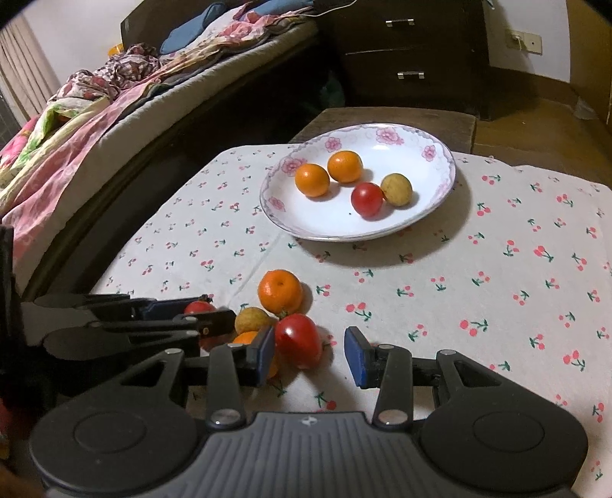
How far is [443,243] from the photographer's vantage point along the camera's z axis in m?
0.209

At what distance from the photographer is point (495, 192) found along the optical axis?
219 millimetres

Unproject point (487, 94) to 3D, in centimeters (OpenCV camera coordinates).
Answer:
(59.9, -57.9, 69.0)

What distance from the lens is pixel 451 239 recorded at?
0.209 m

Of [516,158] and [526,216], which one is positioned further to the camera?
[516,158]

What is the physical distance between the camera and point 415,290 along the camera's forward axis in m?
0.193

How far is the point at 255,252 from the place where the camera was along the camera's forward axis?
0.268m

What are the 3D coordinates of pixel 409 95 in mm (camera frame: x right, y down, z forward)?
(355, -606, 838)

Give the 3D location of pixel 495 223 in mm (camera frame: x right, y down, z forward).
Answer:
(157, -36, 202)

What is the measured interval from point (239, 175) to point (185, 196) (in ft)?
0.294

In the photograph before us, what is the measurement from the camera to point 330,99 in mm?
885

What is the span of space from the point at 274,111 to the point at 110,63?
100.0 cm

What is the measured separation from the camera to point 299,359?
171 millimetres

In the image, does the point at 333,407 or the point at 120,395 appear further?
the point at 333,407

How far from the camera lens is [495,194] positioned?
21.8 cm

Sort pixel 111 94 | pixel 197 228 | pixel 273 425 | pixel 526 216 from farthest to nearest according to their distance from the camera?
pixel 111 94 → pixel 197 228 → pixel 526 216 → pixel 273 425

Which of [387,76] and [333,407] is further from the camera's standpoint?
[387,76]

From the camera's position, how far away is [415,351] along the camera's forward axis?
16.6 cm

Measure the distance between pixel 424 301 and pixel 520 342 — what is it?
0.247ft

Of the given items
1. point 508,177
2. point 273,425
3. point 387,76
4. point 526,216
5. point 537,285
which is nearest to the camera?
point 273,425

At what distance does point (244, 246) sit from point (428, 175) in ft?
0.632

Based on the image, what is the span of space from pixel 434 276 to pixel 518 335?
0.250 feet

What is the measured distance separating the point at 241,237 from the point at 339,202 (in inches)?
4.17
